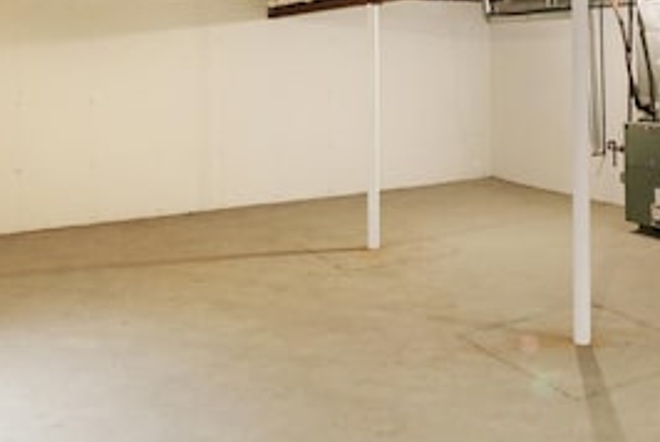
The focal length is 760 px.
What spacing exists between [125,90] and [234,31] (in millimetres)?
1163

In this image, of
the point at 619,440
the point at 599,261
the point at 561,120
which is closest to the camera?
the point at 619,440

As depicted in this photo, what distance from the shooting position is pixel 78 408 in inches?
136

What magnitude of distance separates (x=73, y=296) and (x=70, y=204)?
241 cm

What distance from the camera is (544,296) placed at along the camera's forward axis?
4.39 metres

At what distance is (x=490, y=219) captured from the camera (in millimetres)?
6589

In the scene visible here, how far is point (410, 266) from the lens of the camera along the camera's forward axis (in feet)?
17.2

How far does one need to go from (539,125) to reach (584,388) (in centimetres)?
527

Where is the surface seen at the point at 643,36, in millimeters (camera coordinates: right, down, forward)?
(2525, -1478, 5658)

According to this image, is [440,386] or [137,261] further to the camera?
[137,261]

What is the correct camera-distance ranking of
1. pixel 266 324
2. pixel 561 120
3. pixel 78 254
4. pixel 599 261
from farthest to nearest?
pixel 561 120 > pixel 78 254 > pixel 599 261 > pixel 266 324

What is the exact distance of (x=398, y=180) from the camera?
8.45 metres

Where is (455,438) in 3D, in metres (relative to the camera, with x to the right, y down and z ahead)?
(0.48, 0.79, 2.87)

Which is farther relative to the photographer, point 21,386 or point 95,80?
point 95,80

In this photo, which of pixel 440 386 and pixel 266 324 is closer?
pixel 440 386

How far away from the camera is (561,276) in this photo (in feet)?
15.6

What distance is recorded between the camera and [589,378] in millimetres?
3242

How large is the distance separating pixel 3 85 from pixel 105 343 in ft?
12.0

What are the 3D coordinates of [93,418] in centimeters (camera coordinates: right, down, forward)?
(-90, 75, 334)

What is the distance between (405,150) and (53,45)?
3.61m

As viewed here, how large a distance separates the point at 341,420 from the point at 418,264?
2.31m

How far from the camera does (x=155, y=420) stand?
10.7 ft

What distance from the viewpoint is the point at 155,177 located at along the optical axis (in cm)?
755
